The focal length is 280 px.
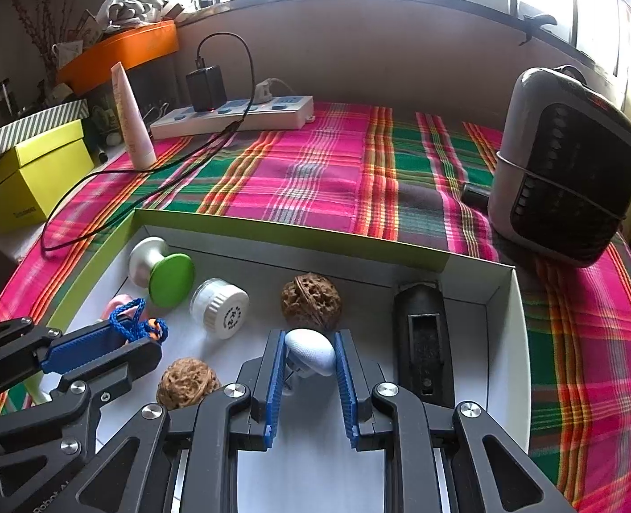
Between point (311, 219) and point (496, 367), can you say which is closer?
point (496, 367)

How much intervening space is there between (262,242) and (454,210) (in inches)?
5.75

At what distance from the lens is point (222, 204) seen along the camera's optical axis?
0.701 feet

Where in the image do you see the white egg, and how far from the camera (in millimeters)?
(311, 351), 105 millimeters

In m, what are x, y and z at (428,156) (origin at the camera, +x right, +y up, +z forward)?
(0.120, 0.108, 0.262)

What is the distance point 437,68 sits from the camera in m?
0.350

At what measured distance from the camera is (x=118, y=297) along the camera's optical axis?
0.430ft

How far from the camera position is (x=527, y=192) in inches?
5.29

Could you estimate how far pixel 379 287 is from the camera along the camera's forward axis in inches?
5.89

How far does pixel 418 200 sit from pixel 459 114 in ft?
1.088

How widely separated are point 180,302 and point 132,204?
0.141 metres

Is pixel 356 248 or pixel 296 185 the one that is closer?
pixel 356 248

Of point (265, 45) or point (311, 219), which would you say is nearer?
point (311, 219)

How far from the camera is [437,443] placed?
0.061m

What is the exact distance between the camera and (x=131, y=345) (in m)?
0.098

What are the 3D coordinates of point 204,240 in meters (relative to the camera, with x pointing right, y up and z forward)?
(-0.071, 0.010, 0.166)

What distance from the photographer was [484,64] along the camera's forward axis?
313 millimetres

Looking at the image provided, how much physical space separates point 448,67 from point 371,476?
0.526 metres
